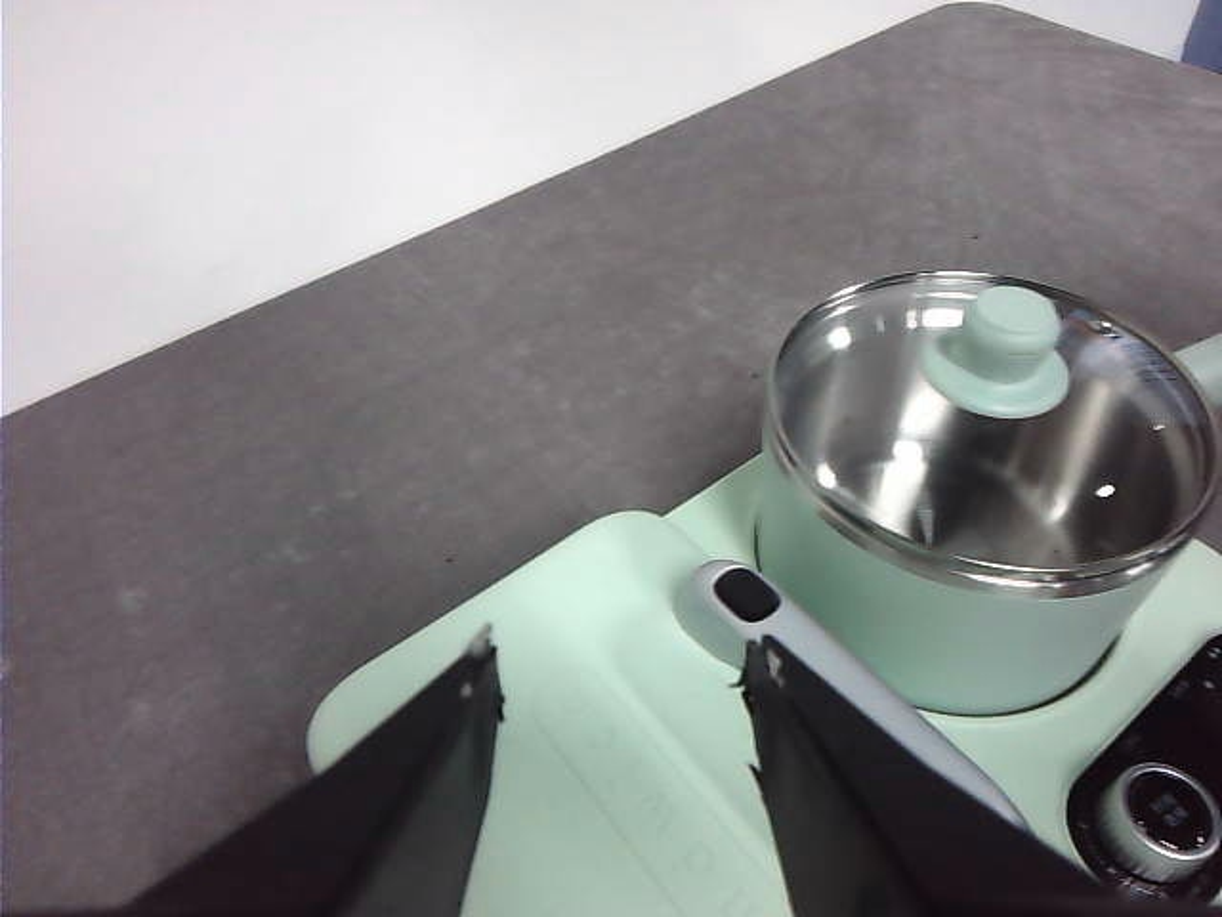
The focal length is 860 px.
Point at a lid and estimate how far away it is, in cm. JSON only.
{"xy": [898, 381], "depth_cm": 35.4}
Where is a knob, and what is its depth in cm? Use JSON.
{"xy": [1159, 822], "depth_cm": 28.3}
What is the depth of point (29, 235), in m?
0.51
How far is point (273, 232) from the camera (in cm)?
60.9
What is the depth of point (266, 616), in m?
0.45
